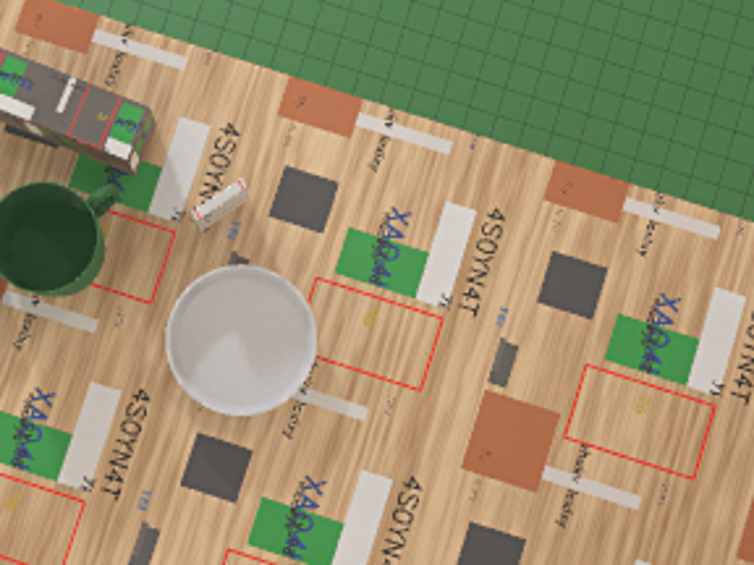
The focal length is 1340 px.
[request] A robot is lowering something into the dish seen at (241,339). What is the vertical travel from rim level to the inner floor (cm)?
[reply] 2.2
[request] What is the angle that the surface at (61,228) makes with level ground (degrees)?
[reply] 0
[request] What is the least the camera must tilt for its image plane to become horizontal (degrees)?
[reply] 8
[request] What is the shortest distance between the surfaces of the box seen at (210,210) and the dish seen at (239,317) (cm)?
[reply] 4.0
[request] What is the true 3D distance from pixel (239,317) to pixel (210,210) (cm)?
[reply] 10.8
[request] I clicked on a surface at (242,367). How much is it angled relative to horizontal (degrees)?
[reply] 0
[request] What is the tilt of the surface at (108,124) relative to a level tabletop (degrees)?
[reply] 0
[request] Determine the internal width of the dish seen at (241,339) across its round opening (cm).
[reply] 12.7
